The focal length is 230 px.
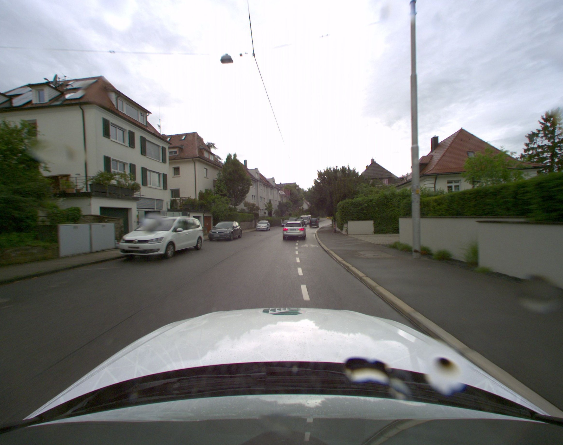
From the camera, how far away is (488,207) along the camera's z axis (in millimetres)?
6818

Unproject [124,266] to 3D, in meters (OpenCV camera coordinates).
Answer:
(-5.04, 1.39, 7.45)

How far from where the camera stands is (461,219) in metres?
7.37

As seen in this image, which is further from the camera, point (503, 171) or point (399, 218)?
point (503, 171)

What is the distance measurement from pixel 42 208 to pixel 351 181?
29.0 metres

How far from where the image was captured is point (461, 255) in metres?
7.04

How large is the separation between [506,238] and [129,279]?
356 inches

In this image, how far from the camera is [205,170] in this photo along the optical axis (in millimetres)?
34464

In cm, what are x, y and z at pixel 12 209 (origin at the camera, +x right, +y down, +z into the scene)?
(-956, -46, 815)

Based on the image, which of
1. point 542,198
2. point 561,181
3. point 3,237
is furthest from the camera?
point 3,237

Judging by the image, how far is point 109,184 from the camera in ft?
48.1

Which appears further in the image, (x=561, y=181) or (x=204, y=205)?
(x=204, y=205)

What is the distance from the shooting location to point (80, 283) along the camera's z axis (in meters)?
5.33

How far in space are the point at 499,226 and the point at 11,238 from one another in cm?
1429

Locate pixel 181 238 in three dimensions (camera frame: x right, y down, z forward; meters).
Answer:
(-4.40, 0.68, 10.20)

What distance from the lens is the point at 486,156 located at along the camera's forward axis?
1926 cm

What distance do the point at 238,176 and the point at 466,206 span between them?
97.3 feet

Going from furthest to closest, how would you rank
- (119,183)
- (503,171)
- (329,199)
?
(329,199), (503,171), (119,183)

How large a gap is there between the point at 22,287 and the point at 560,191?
37.6ft

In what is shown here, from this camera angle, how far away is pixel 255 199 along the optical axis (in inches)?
1995

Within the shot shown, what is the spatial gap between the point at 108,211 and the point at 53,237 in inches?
280

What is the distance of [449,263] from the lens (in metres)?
6.81

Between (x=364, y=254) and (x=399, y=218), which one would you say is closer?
(x=364, y=254)
